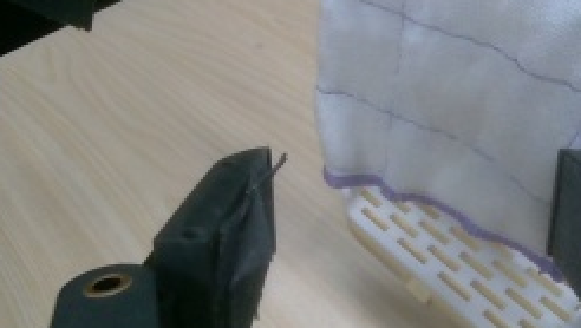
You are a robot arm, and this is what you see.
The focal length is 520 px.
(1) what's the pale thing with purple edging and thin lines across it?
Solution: it's a white cloth with a purple trim.
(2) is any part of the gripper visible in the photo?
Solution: yes, dark gripper fingers are in view.
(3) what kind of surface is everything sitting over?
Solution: a light wood-grain tabletop
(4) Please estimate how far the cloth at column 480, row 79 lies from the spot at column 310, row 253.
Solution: 179 mm
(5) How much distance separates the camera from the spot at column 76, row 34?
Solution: 539 mm
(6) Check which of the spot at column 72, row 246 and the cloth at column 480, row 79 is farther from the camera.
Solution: the spot at column 72, row 246
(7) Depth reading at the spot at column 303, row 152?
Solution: 373 mm
